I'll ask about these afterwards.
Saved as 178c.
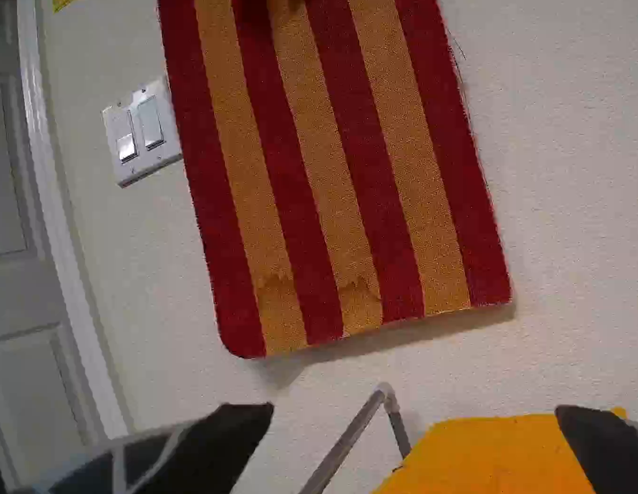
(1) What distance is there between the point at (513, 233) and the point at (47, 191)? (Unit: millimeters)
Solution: Approx. 653 mm
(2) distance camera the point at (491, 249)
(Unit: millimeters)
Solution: Approx. 458 mm
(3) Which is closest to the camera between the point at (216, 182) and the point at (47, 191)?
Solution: The point at (216, 182)
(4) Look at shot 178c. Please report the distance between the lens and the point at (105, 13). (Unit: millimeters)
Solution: Approx. 676 mm
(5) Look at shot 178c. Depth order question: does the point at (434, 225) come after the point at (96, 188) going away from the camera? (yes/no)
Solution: No
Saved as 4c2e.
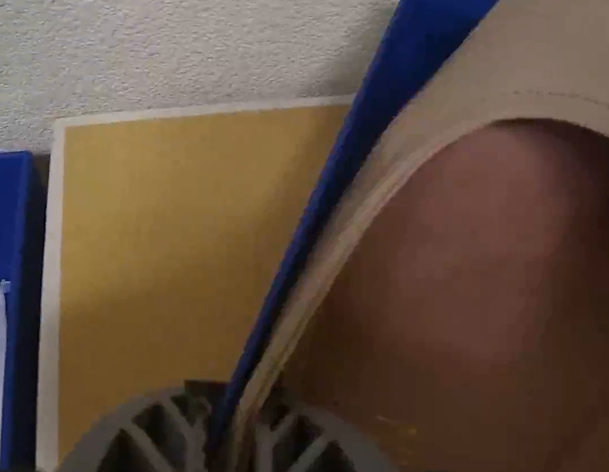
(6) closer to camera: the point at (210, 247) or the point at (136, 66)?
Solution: The point at (210, 247)
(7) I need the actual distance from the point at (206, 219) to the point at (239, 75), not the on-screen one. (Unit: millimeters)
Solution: Approx. 118 mm
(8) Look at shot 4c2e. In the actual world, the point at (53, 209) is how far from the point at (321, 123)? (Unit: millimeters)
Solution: Approx. 102 mm
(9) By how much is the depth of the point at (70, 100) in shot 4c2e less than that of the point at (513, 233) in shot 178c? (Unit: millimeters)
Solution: 205 mm
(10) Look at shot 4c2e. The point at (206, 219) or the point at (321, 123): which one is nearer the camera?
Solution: The point at (206, 219)
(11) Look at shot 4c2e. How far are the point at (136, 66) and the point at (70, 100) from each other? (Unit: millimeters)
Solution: Approx. 38 mm
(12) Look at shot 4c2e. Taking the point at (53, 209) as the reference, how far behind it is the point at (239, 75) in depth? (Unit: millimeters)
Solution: Approx. 103 mm
